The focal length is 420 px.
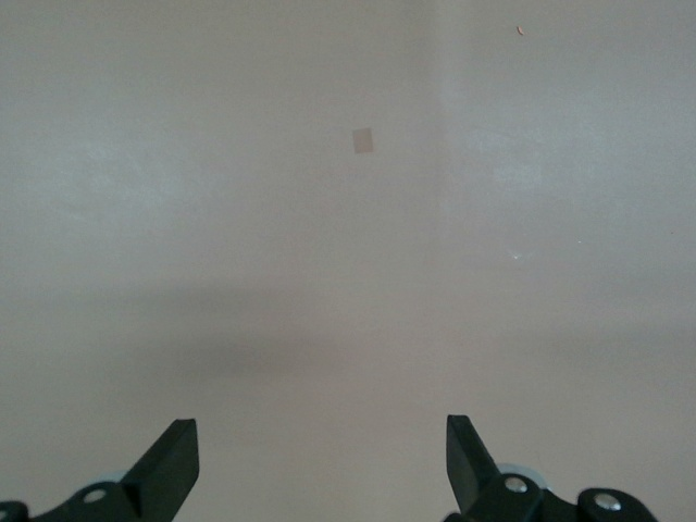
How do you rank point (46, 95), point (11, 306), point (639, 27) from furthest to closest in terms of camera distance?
point (11, 306) > point (46, 95) > point (639, 27)

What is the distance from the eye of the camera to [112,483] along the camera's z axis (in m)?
0.109

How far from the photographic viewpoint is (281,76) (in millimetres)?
527

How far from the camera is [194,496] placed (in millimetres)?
604

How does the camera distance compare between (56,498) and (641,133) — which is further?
(56,498)

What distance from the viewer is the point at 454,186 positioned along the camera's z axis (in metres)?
0.536

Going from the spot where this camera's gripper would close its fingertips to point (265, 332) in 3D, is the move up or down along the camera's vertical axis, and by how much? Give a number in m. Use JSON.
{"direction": "down", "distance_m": 0.028}

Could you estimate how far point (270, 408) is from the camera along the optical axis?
0.583m

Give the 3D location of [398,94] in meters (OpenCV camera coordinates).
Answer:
(0.059, -0.214, 0.525)

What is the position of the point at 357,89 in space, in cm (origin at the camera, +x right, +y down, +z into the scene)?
(0.7, -22.0, 52.6)

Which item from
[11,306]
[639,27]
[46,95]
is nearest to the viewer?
[639,27]

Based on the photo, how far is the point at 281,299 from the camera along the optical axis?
0.563 metres

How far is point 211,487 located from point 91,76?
580 mm

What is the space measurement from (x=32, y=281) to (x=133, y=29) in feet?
1.181

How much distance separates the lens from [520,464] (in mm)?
580

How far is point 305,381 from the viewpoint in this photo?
0.576 metres

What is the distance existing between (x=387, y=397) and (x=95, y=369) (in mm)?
409

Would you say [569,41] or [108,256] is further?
[108,256]

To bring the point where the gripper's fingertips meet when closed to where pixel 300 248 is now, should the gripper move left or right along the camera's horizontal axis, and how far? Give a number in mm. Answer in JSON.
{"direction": "left", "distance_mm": 56}

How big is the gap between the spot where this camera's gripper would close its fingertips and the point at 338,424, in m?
0.447

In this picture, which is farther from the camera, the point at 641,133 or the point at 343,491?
the point at 343,491

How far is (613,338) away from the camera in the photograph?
553mm

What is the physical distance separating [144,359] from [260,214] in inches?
10.25

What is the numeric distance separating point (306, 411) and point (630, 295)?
0.458 meters

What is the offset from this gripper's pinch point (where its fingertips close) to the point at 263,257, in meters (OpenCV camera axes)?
(-0.105, -0.073, 0.392)

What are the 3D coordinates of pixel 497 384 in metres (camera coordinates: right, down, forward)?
(0.197, 0.160, 0.567)

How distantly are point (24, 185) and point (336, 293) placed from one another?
0.439 metres
